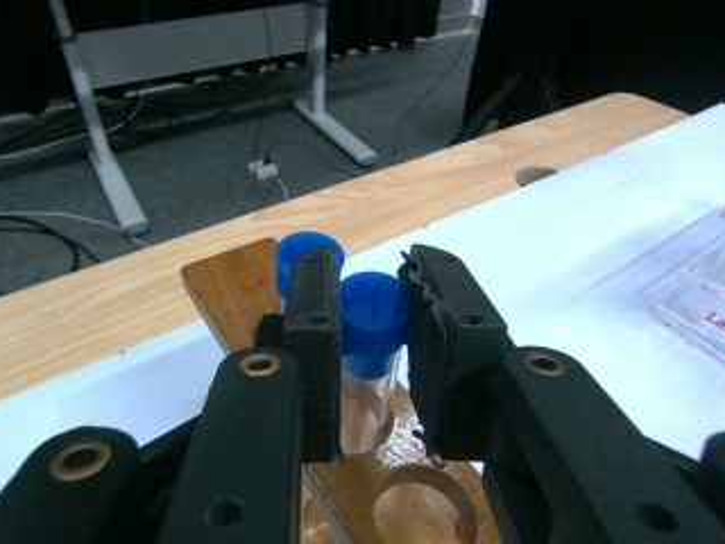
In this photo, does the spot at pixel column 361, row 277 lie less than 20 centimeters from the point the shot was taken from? yes
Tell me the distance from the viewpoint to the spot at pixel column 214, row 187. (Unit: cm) Maybe 144.3 centimeters.
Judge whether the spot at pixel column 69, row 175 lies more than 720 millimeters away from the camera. yes
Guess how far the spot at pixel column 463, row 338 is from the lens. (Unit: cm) Depth: 7.4 centimeters.
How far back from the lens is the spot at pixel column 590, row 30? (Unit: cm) 126.2 centimeters from the camera.
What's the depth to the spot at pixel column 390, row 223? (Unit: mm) The depth is 366 millimeters.
